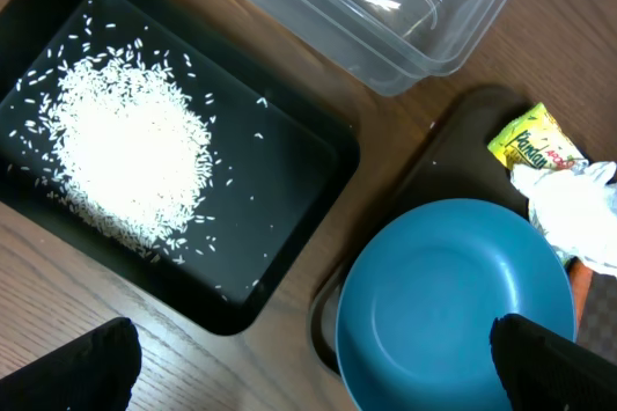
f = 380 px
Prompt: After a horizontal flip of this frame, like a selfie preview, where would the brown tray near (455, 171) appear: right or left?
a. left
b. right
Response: a

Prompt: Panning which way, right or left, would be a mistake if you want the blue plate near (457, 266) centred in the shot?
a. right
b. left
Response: b

